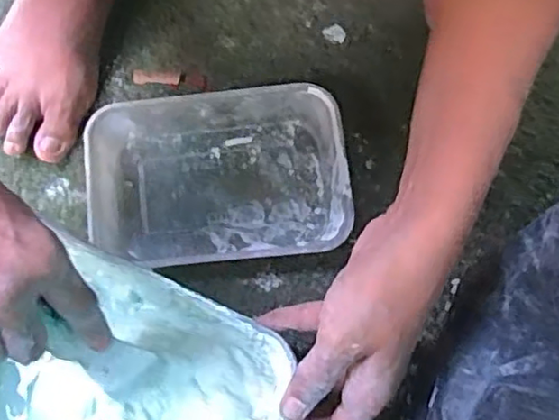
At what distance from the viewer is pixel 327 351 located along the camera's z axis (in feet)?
1.002

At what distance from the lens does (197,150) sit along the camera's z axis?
0.470m

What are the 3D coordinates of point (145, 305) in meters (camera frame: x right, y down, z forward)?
(-0.090, 0.064, 0.420)

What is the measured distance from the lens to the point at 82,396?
0.379 meters

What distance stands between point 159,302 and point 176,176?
3.83 inches

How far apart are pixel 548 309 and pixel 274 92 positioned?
23.4 centimetres

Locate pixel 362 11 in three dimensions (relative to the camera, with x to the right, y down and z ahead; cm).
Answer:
(6.5, -15.6, 51.8)

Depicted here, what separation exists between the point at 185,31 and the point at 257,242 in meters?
0.181

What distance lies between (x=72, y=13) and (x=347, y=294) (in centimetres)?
29.9

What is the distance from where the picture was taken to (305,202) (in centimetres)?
46.0

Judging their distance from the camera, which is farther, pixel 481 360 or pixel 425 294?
pixel 481 360

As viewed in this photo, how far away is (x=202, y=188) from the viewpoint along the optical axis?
45.9cm

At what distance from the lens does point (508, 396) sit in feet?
0.989

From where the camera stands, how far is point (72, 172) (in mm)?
462

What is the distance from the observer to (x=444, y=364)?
0.352 meters

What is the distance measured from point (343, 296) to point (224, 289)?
0.528 feet

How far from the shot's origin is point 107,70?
490 millimetres

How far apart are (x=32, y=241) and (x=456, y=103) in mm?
198

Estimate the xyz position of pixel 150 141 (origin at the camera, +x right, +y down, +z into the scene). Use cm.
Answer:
(-9.5, -4.9, 46.4)
